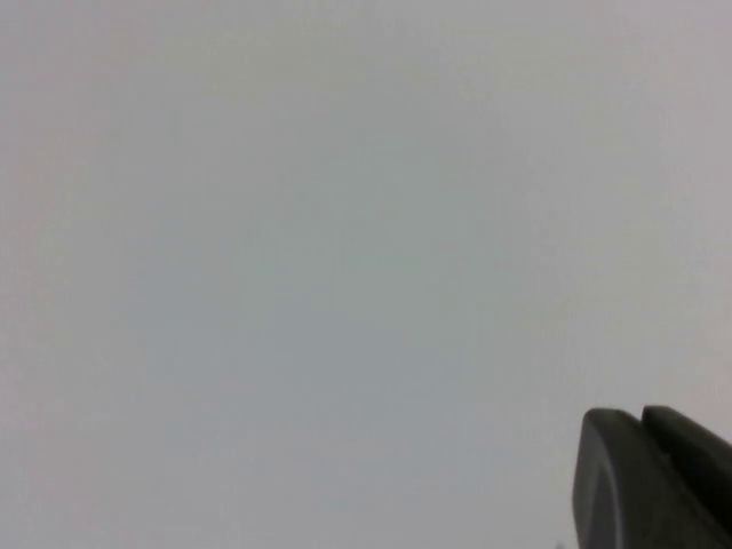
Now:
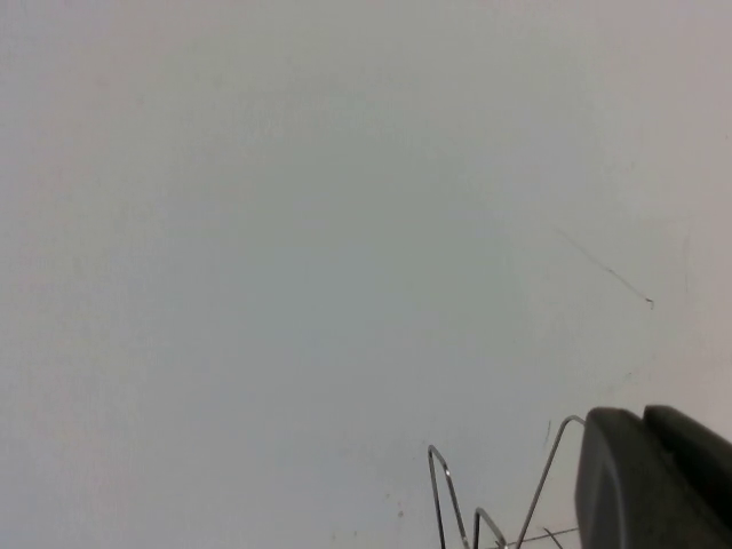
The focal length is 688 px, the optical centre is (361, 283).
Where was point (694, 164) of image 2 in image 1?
out of view
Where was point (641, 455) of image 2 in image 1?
on the gripper
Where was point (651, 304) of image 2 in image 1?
out of view
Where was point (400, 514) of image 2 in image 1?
out of view
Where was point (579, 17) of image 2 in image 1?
out of view
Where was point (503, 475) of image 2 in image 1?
out of view
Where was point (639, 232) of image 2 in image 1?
out of view
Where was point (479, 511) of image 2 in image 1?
out of view
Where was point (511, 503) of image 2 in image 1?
out of view
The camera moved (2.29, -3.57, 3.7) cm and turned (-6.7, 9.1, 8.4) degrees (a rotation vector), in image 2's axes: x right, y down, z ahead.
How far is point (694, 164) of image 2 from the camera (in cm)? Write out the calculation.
In image 1: out of view, so can't triangulate
Estimated depth ~ 63.0 cm
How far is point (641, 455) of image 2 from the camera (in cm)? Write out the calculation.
In image 1: it moves with the camera, so can't triangulate
Estimated depth ~ 9.2 cm
